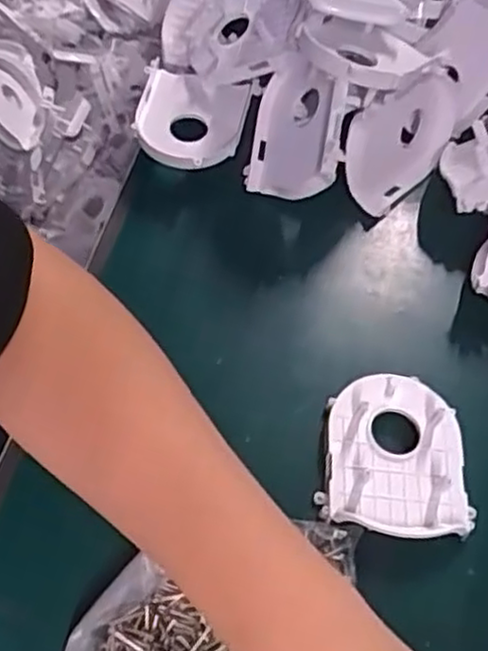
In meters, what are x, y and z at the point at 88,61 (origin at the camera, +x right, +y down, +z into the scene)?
(-0.158, -0.266, 0.705)

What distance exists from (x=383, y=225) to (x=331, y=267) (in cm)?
4.1

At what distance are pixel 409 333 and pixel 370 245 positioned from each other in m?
0.061

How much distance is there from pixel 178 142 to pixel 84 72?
0.337 meters

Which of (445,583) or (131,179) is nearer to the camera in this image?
(445,583)

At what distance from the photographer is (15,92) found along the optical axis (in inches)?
22.89

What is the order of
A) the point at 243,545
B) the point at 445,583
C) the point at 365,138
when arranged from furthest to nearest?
the point at 365,138 → the point at 445,583 → the point at 243,545

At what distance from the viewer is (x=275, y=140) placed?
0.429 m

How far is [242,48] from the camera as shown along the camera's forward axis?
432 mm

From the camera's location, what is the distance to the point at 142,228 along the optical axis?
43.0cm

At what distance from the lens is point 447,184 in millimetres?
423

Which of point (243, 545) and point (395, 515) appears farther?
point (395, 515)

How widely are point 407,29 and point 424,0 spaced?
24mm

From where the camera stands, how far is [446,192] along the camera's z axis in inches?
16.61

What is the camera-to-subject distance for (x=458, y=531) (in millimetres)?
334

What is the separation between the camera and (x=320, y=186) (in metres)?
0.397

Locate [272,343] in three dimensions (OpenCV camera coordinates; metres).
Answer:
(0.015, 0.010, 0.401)

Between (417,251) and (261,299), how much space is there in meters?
0.098

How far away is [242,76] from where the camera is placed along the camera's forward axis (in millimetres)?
436

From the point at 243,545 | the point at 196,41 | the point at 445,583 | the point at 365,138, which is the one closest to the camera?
the point at 243,545

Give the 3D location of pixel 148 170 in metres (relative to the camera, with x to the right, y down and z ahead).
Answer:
(-0.059, -0.095, 0.430)

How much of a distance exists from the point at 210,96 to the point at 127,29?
357 millimetres

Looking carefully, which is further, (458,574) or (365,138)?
(365,138)
